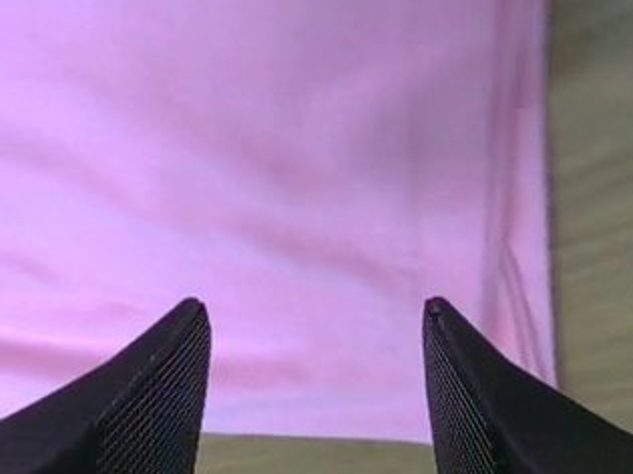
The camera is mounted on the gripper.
What distance is pixel column 615, row 149 from the camera at?
A: 6.8 inches B: 11.9 inches C: 3.9 inches
=> A: 6.8 inches
hey which is further back, pixel column 107, row 408 or pixel column 232, row 280
A: pixel column 107, row 408 B: pixel column 232, row 280
=> B: pixel column 232, row 280
Find which of pixel column 43, row 3 and pixel column 617, row 19 lies farther from the camera.
A: pixel column 617, row 19 B: pixel column 43, row 3
=> B: pixel column 43, row 3
